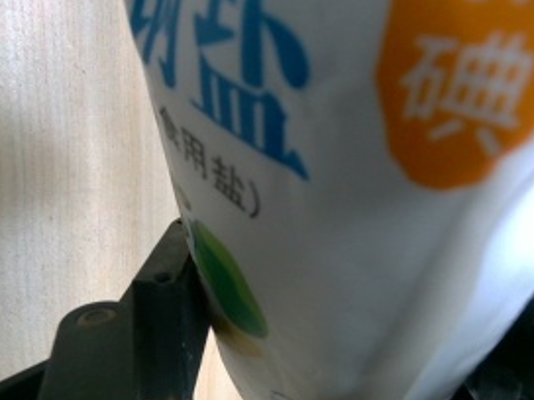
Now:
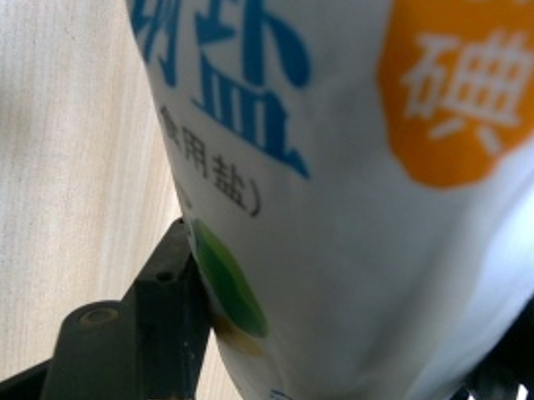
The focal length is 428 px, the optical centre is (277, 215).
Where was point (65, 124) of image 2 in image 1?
[88, 158]
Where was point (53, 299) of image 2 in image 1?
hidden
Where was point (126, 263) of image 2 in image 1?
hidden
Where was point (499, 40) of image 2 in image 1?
on the gripper
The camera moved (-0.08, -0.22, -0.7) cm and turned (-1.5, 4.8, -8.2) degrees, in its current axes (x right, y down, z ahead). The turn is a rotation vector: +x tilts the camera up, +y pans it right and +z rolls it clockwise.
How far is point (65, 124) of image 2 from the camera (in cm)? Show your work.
Match in image 1: (88, 158)
Lens distortion: small
With the camera's turn undone = (88, 158) rotated by (1.5, -4.8, 8.2) degrees = (54, 114)
Parallax in x = 54 - 65 = -11 px
Pixels from centre = 54 - 277 = -223 px
Depth = (focal length * move right - pixels from centre * move ahead) / parallax = (428 * (-0.08) - (-223) * (-0.7)) / (-11) = (-34.24 - 156.1) / (-11) = -190.34 / (-11) = 17.3 cm
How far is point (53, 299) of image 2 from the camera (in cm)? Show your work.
Match in image 1: hidden, so can't triangulate
Depth ~ 18.4 cm
